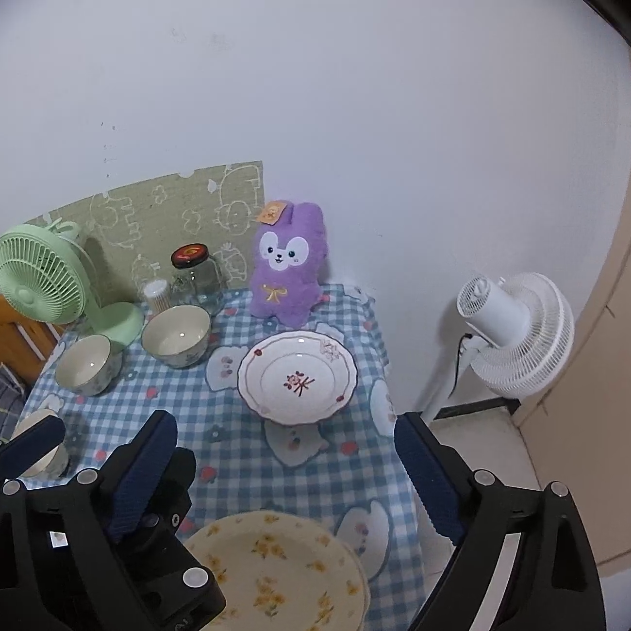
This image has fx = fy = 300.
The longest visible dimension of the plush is 21.7 centimetres.
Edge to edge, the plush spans 11.5 centimetres.
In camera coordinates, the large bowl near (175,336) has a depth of 51.1 centimetres.
